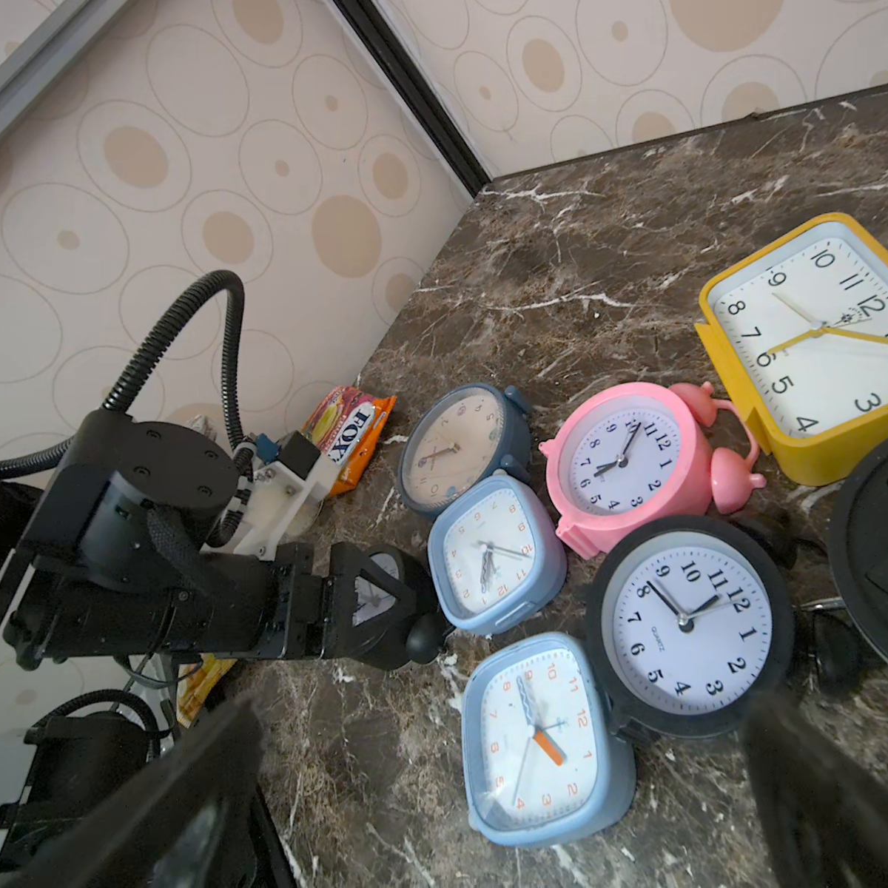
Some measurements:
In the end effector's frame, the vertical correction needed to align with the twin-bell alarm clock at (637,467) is 2.9 inches down.
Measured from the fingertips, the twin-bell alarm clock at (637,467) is 9.9 inches away.
